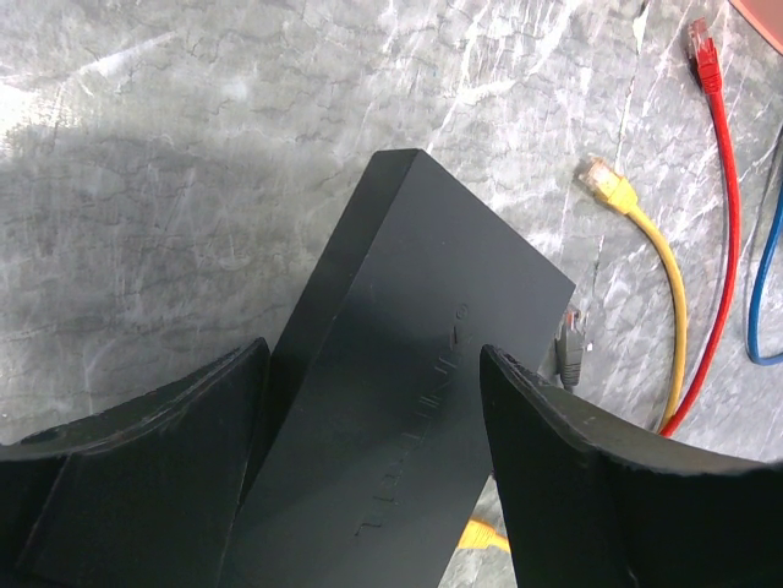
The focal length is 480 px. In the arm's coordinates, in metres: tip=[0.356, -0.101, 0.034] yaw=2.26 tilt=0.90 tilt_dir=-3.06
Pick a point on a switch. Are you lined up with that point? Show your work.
Switch: at (428, 282)
Where the gripper would land, going straight down: (370, 354)
Gap right in the picture: about 0.019 m
Gap up in the picture: about 0.022 m
Picture right, in the arm's axes = (cos(yaw), sin(yaw)) = (cos(2.26), sin(2.26)) = (-0.636, 0.772)
Picture up, in the arm's axes = (-sin(yaw), cos(yaw)) = (-0.772, -0.636)
Move = gap right * picture right + gap up * picture up = 0.019 * (-0.636, 0.772) + 0.022 * (-0.772, -0.636) = (-0.029, 0.001) m
Goal = tip + move = (0.356, -0.101) + (-0.029, 0.001) = (0.327, -0.100) m
Distance to move = sqrt((-0.029)^2 + 0.001^2) = 0.029 m
Lined up (within 0.02 m)? 0.029 >= 0.02, so no
